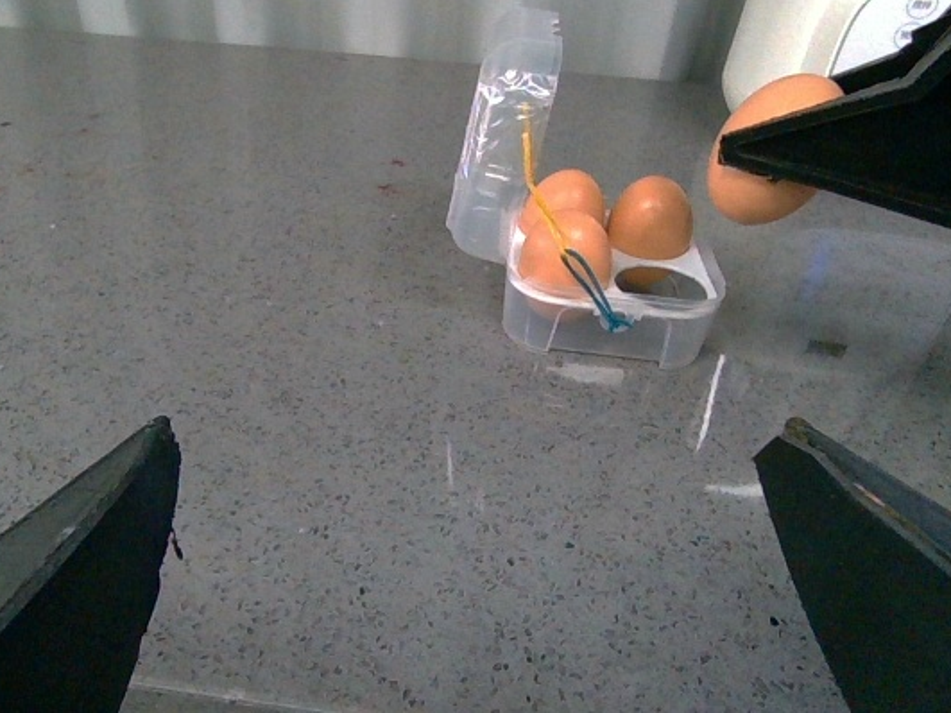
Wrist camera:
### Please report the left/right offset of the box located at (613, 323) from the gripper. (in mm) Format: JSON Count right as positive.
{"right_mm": 82}

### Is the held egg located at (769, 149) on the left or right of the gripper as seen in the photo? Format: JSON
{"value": "right"}

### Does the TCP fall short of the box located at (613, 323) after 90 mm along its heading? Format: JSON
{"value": true}

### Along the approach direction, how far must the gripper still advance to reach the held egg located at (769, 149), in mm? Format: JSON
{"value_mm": 148}

